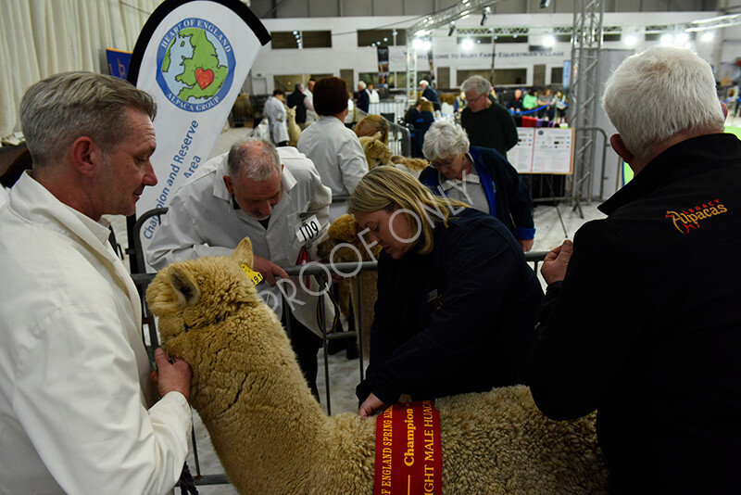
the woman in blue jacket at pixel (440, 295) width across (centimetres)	53
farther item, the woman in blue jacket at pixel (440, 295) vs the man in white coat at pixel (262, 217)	man in white coat
